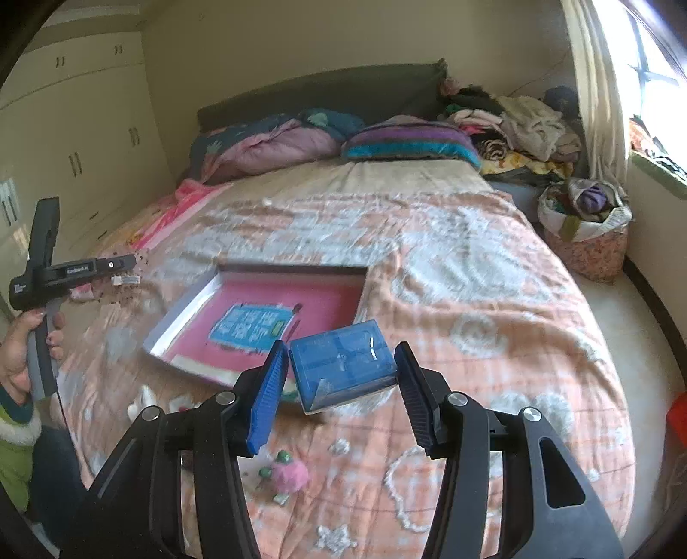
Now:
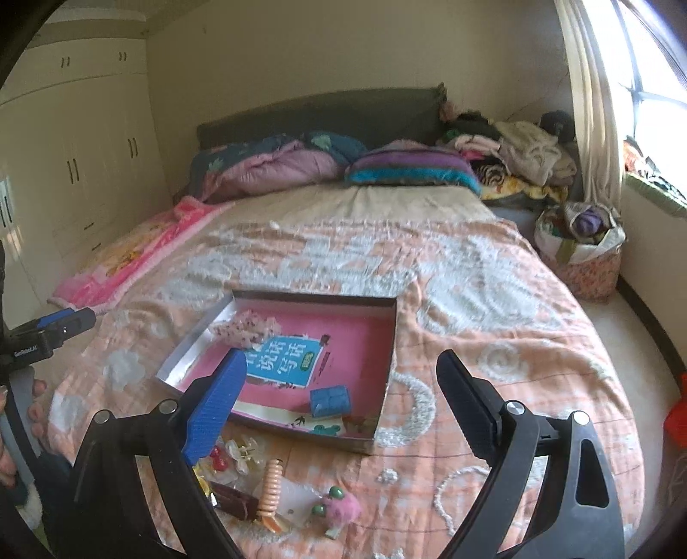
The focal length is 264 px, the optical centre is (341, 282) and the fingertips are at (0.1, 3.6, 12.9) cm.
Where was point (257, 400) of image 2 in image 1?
[227, 365]
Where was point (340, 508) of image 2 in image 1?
[284, 473]
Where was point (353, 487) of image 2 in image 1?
[305, 455]
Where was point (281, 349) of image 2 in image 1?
[255, 318]
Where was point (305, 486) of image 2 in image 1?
[262, 450]
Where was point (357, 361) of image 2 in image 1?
[324, 329]
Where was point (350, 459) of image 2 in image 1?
[304, 426]
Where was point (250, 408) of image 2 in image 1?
[220, 373]
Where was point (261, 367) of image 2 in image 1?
[235, 336]
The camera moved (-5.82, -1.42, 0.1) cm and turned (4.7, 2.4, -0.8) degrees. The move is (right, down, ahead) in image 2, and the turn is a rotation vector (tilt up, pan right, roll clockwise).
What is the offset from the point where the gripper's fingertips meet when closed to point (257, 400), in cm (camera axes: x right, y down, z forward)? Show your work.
In image 1: (227, 365)
Lens distortion: too large to triangulate
Estimated depth ≈ 29.6 cm
Right of the camera ≈ -10.6 cm
Down from the camera ≈ 14.8 cm
Offset = (right, down, depth) - fingertips = (-10.6, 14.8, 29.6) - (0.1, 3.6, 12.9) = (-10.7, 11.2, 16.7) cm
Between the fingers? no
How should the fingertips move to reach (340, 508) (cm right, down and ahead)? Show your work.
In image 1: (284, 473)
Lens distortion: too large to triangulate
Estimated depth ≈ 16.4 cm
Right of the camera ≈ -0.1 cm
Down from the camera ≈ 19.4 cm
Offset = (right, down, depth) - fingertips = (-0.1, 19.4, 16.4) - (0.1, 3.6, 12.9) = (-0.2, 15.8, 3.5) cm
Between the fingers? no
